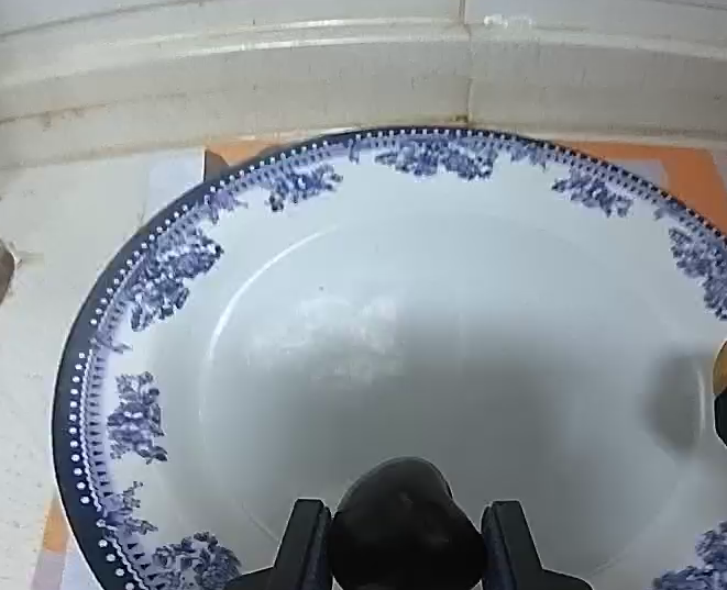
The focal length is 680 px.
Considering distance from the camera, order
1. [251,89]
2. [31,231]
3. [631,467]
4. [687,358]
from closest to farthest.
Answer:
[631,467] → [687,358] → [31,231] → [251,89]

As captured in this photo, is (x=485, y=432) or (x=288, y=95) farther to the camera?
(x=288, y=95)

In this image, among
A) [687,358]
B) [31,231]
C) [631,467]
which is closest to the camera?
[631,467]

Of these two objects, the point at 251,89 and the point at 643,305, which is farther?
the point at 251,89

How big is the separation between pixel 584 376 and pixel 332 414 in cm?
7.1

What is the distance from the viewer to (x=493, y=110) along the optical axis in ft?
0.925

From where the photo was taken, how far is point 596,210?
0.747 ft

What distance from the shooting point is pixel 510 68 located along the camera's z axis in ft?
0.878

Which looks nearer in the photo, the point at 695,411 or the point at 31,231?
the point at 695,411

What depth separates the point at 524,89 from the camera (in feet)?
0.902

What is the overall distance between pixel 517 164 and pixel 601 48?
0.072 meters

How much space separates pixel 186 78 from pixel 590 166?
165 mm

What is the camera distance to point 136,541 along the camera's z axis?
0.140m

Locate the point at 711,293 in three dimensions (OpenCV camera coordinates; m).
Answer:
(0.110, -0.002, 0.196)

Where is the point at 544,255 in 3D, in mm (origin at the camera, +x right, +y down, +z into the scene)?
(60, -14, 218)

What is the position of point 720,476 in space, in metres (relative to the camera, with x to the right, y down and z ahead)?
(0.091, 0.045, 0.151)

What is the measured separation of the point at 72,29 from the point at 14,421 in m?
0.170

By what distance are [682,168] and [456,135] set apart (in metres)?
0.096

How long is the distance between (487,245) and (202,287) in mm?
93

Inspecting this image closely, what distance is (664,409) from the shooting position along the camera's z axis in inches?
6.74

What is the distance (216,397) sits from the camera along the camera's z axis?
0.178m

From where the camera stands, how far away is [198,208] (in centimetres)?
22.6

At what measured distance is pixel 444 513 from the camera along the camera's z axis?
10.8 cm
